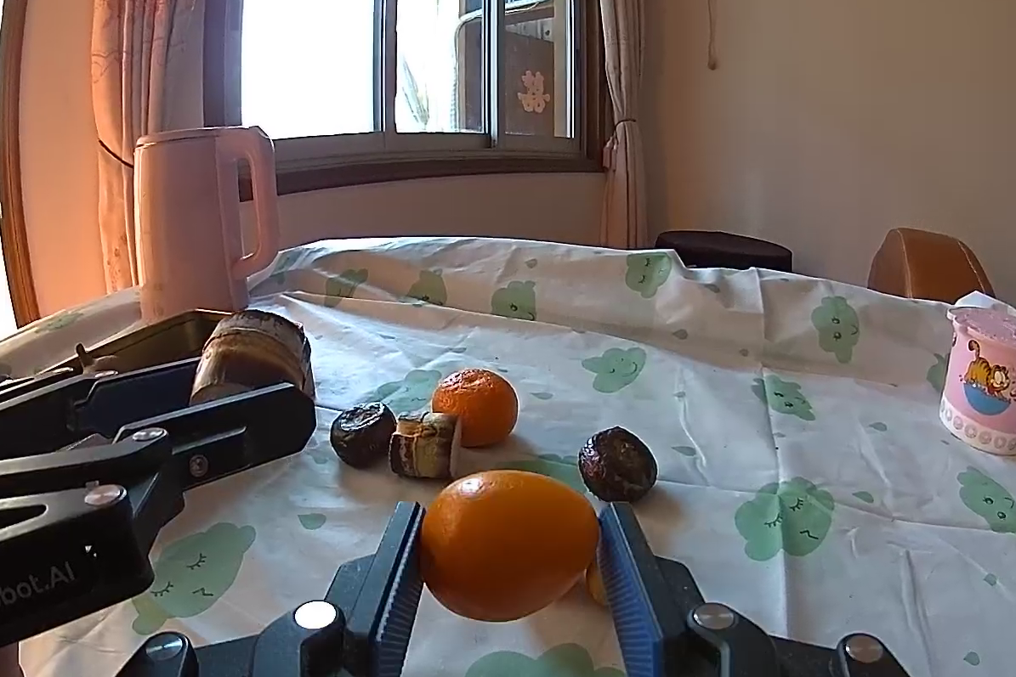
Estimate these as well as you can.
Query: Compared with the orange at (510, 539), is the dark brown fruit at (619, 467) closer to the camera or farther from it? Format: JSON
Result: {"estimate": "farther"}
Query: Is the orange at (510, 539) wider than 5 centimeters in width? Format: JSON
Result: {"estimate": false}
